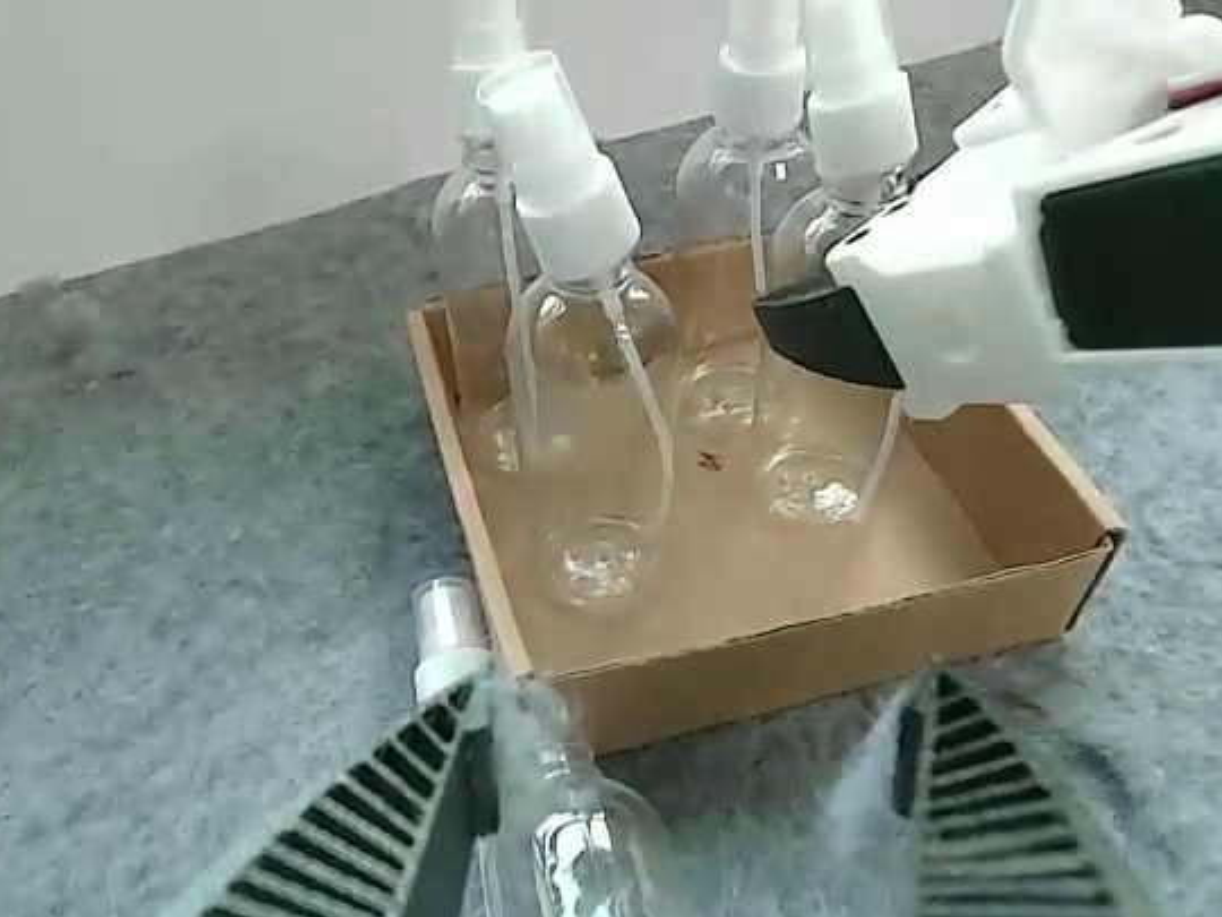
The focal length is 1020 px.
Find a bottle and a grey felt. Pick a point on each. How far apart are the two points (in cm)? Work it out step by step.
Bottle: pixel (600, 318), depth ~ 22.6 cm
Grey felt: pixel (141, 510), depth ~ 32.8 cm
Difference in the image plane ~ 14.7 cm
Depth difference = 32.8 - 22.6 = 10.2 cm
Distance = sqrt(difference in the image plane**2 + depth difference**2) = sqrt(14.7**2 + 10.2**2) = 17.9 cm
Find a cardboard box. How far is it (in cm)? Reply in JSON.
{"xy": [983, 549], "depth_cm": 29.1}
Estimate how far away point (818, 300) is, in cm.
20.9
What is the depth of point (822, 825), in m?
0.24
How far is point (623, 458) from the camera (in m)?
0.26
